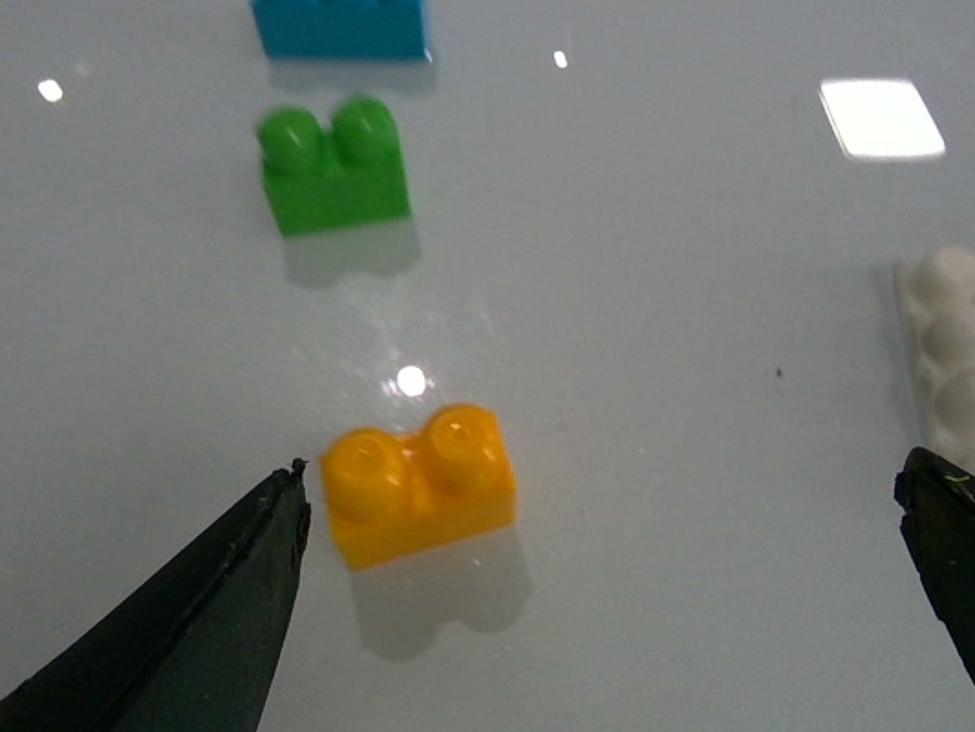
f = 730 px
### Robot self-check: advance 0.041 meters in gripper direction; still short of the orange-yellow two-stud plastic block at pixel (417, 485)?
yes

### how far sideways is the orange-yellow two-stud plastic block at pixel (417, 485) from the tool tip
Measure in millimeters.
41 millimeters left.

